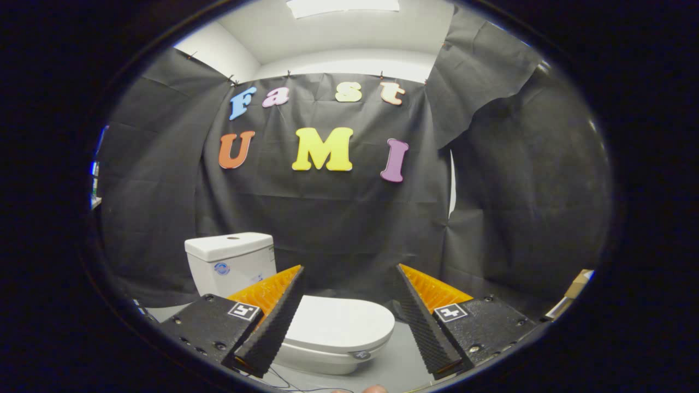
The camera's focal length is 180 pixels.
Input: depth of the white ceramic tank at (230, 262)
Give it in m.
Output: Roughly 0.387 m.
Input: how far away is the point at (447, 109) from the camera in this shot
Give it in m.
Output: Its depth is about 0.888 m.
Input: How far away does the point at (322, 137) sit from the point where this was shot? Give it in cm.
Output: Its depth is about 111.7 cm.
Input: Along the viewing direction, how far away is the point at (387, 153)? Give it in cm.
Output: I'd say 114.0 cm.
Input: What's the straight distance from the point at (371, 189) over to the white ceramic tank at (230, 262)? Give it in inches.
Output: About 37.3 in apart.
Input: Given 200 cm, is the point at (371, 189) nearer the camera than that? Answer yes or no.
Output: yes
